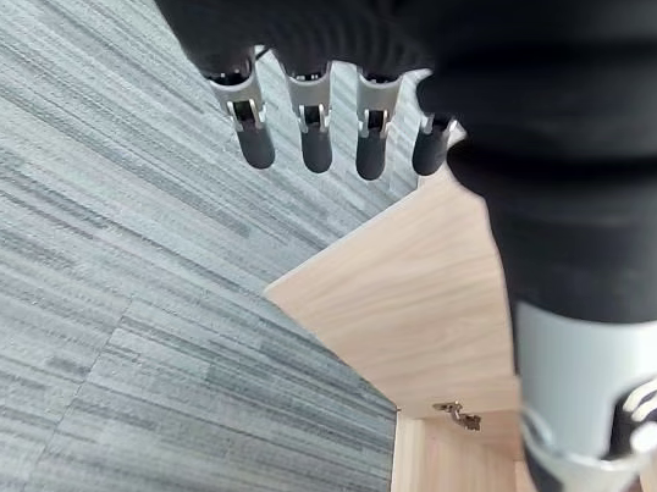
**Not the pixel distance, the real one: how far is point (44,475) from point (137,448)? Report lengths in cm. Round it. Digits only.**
9

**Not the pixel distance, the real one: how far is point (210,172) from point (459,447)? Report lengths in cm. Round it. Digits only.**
67

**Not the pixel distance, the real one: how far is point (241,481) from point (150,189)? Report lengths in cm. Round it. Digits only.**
43

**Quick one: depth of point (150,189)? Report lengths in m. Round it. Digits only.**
0.58

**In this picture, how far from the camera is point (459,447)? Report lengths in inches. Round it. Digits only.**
28

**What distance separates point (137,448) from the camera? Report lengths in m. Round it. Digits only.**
0.44

